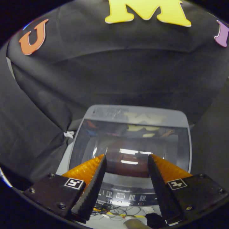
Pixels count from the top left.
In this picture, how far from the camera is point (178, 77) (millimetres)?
468 mm, roughly.
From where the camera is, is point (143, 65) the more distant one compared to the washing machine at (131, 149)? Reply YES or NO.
YES.
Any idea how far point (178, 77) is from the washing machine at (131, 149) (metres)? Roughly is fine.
My estimate is 0.52 m.
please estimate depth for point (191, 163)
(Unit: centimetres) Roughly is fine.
It's roughly 19 cm from the lens.
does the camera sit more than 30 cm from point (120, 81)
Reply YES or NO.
YES.
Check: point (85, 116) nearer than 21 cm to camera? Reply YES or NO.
NO.
